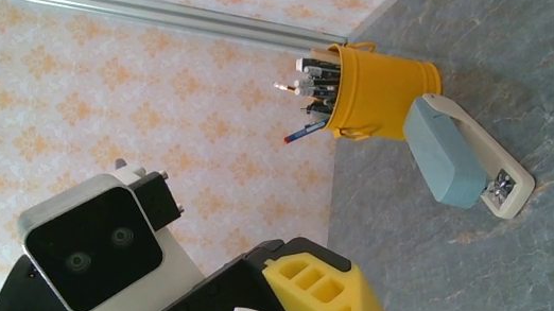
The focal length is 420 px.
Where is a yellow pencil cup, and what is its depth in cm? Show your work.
Location: (381, 86)
Opposite edges: (382, 136), (385, 55)
Span in pixels = sqrt((385 - 382)**2 + (136 - 55)**2) = 81 px
Physical span ~ 8.5 cm
Depth = focal length * physical span / span in pixels = 420 * 8.5 / 81 = 44.1 cm
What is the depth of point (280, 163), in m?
0.81
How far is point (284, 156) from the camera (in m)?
0.81
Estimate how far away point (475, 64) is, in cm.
39.1
